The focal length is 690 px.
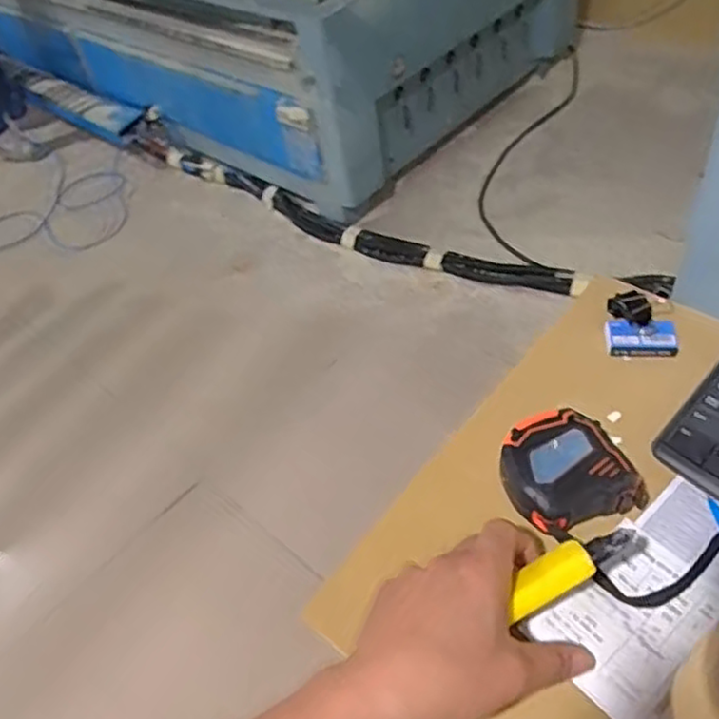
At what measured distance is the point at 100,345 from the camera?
2.335 metres

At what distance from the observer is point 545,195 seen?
8.085 ft

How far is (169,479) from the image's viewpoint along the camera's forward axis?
6.274ft

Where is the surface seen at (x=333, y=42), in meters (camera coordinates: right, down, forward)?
(-0.077, -0.931, 2.016)

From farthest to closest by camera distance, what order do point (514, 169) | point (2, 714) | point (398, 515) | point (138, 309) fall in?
point (514, 169) > point (138, 309) > point (2, 714) > point (398, 515)

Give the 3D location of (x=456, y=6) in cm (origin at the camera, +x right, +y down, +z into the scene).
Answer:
(33.0, -120.9, 234.9)

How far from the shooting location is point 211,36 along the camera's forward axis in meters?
2.581

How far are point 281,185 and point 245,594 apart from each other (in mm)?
1664

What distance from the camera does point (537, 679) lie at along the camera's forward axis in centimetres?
36.4

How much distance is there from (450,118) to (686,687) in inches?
103.77

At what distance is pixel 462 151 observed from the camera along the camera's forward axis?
2.754 meters

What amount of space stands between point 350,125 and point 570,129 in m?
0.974

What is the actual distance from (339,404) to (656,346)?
146.5cm

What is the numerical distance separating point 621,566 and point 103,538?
1638 mm

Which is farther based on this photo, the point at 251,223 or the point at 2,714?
the point at 251,223

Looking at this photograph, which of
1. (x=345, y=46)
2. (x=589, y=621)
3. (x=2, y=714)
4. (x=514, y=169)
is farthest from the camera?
(x=514, y=169)

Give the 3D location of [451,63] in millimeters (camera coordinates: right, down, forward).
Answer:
(337, -1087, 2521)

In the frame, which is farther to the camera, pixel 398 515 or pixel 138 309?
pixel 138 309

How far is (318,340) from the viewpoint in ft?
6.998

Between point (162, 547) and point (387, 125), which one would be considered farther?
point (387, 125)

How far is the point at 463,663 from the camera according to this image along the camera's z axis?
1.143ft

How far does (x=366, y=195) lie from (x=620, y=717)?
87.79 inches

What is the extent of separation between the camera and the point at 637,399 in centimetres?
53.1
